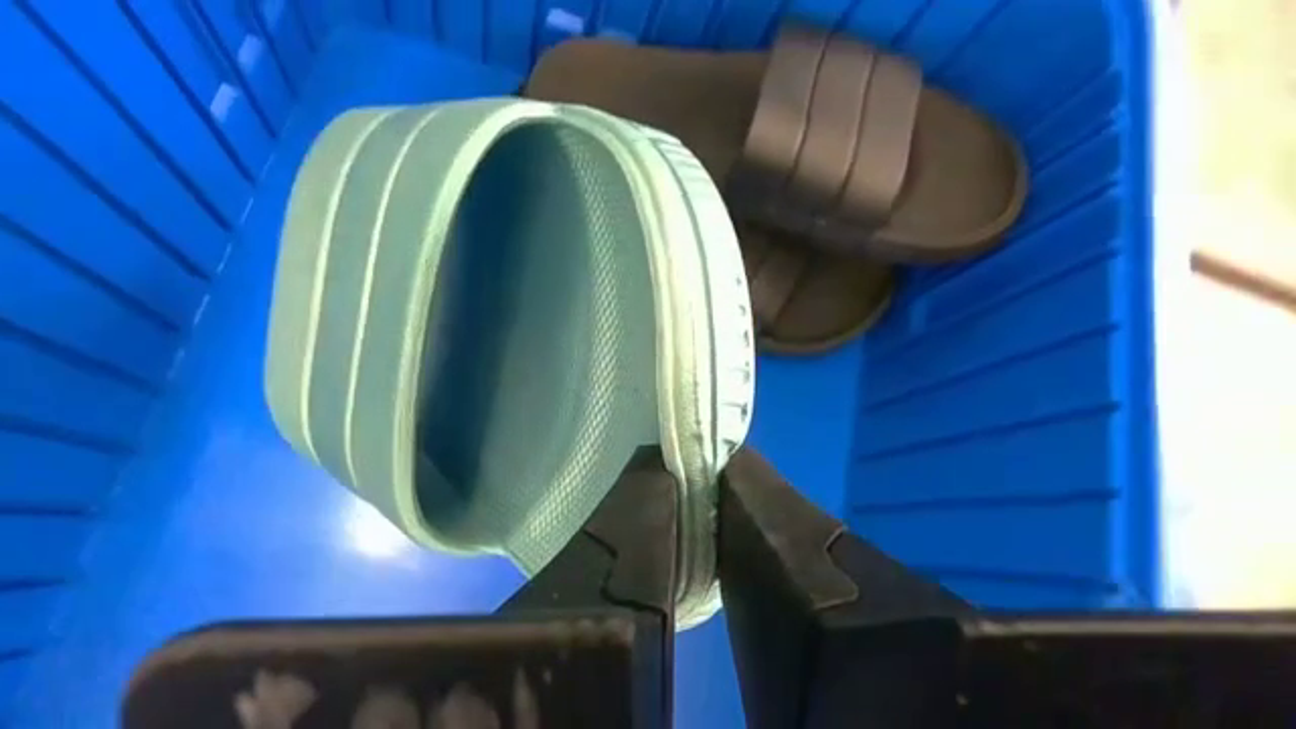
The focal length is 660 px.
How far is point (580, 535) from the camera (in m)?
0.075
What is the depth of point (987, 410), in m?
0.307
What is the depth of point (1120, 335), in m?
0.249
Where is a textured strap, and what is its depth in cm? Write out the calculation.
Pixel: (817, 183)
Edges: (801, 232), (860, 43)
Apparent size = √((860 − 801)² + (232 − 43)²) = 198 px
Real size ≈ 9.8 cm
Distance from the camera = focal length × real size ÷ apparent size = 660 × 9.8 ÷ 198 = 32.7 cm
